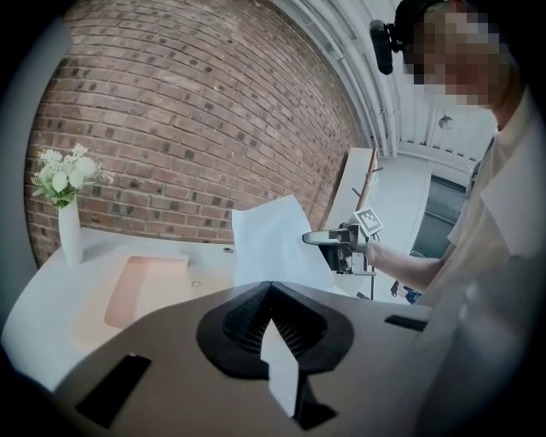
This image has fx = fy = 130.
Give the depth of the spot at [304, 172] relative to the camera.
~968 mm
Give the depth of the spot at [273, 139] relative to the camera.
~704 mm
Give the depth of the spot at [352, 282] relative to the camera.
~1003 mm
Give the depth of the spot at [214, 110] relative to the camera.
~465 mm
Give the depth of the spot at [382, 191] relative to the camera.
~1771 mm
Give the depth of the spot at [340, 160] relative to the camera.
~1257 mm
